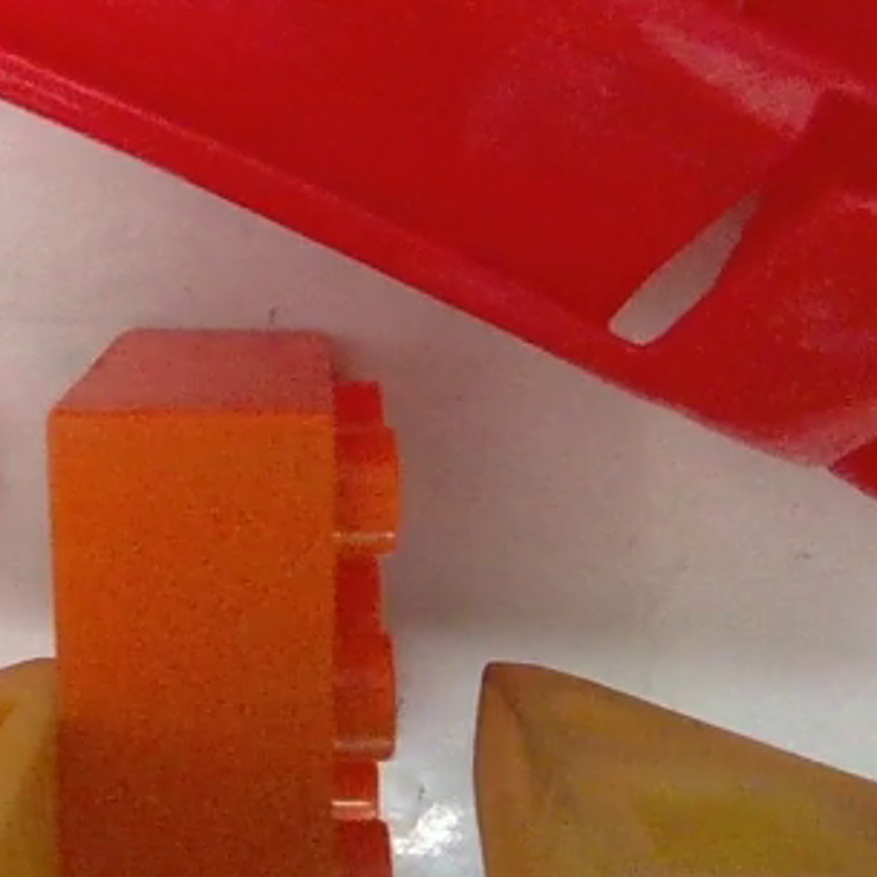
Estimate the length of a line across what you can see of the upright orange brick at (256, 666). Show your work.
True span ≈ 2.4 cm
Endpoints: (59, 666), (393, 666)
Span in the image = 393 - 59 = 334 px
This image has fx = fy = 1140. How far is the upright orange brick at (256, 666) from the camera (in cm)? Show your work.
Depth = focal length · true span / span in the image = 1140 · 2.4 / 334 = 8.2 cm
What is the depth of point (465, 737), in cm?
11.0
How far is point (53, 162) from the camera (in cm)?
10.5
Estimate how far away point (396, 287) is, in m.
0.104
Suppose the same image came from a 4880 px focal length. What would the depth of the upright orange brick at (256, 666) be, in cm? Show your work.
Depth = focal length · true span / span in the image = 4880 · 2.4 / 334 = 35.1 cm
